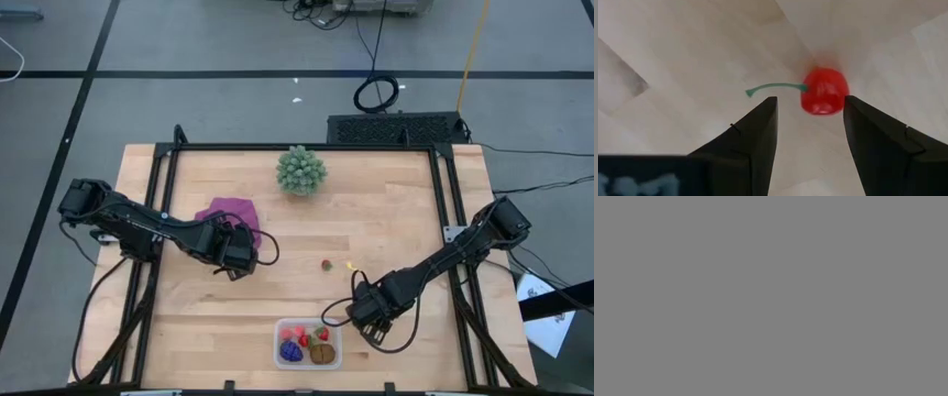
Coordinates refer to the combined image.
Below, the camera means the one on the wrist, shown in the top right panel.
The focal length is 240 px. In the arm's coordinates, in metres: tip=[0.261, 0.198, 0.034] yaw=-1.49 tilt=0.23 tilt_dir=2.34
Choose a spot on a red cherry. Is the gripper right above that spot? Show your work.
Red cherry: pixel (823, 91)
Going straight down, the gripper lands at: (815, 80)
Offset right in the image ~ 0.005 m
Offset up in the image ~ -0.004 m
Image right, in the arm's axes = (cos(yaw), sin(yaw)) = (cos(-1.49), sin(-1.49)) = (0.081, -0.997)
Image up, in the arm's axes = (-sin(yaw), cos(yaw)) = (0.997, 0.081)
Move = offset right * image right + offset up * image up = 0.005 * (0.081, -0.997) + (-0.004) * (0.997, 0.081) = (-0.004, -0.005) m
Target = tip + move = (0.261, 0.198) + (-0.004, -0.005) = (0.257, 0.193) m
Distance to move = sqrt((-0.004)**2 + (-0.005)**2) = 0.006 m
Lined up (within 0.02 m)? 0.006 < 0.02, so yes
